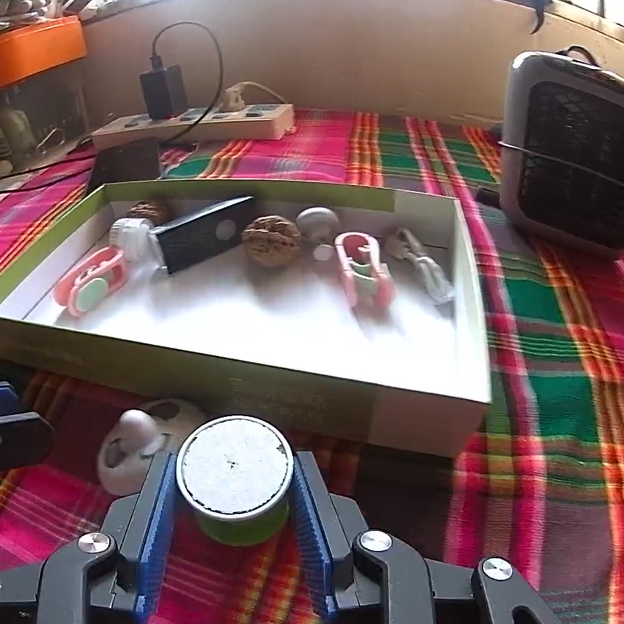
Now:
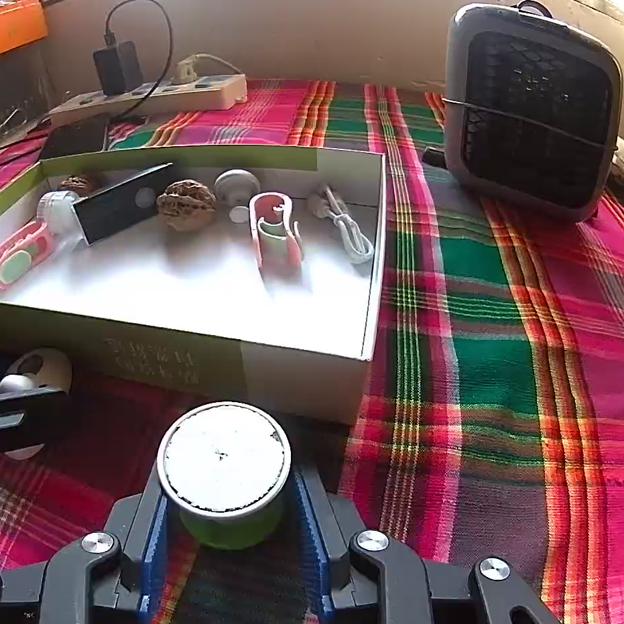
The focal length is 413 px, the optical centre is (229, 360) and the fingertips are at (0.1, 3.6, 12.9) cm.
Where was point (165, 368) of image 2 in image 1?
[288, 408]
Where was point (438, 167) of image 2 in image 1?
[491, 207]
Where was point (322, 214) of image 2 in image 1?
[401, 255]
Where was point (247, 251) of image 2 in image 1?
[335, 289]
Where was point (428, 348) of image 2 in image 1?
[509, 386]
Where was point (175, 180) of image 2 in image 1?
[260, 215]
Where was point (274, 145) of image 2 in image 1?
[341, 182]
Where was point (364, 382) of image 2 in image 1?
[475, 421]
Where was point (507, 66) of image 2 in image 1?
[562, 114]
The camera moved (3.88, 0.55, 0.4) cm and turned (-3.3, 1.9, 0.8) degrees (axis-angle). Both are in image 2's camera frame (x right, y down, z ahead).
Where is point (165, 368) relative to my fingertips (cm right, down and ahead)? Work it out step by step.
Same point in image 1: (288, 408)
Lens distortion: small
With the camera's turn undone = (288, 408) rotated by (3.3, -1.9, -0.8) degrees = (274, 383)
Parallax in x = 274 - 165 = 109 px
Pixels from centre = 274 - 229 = 45 px
Depth = (focal length * move right - pixels from centre * move ahead) / parallax = (413 * 3.88 - 45 * 0.4) / 109 = (1602.44 - 18) / 109 = 1584.44 / 109 = 14.5 cm
Right of the camera = (x - centre x) * depth / focal length = (165 - 229) * 14.5 / 413 = -2.2 cm
Down from the camera = (y - centre y) * depth / focal length = (368 - 360) * 14.5 / 413 = 0.3 cm
Offset = (right, down, depth) - fingertips = (-2.2, 0.3, 14.5) - (0.1, 3.6, 12.9) = (-2.3, -3.3, 1.6) cm
Would the fingertips close on that exact spot? no
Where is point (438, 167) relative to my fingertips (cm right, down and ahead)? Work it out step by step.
Same point in image 1: (491, 207)
Lens distortion: too large to triangulate
Estimated depth ~ 25.6 cm
Right of the camera ~ 15.7 cm
Down from the camera ~ -14.4 cm
Offset = (right, down, depth) - fingertips = (15.7, -14.4, 25.6) - (0.1, 3.6, 12.9) = (15.6, -18.0, 12.7) cm
Would the fingertips close on that exact spot? no
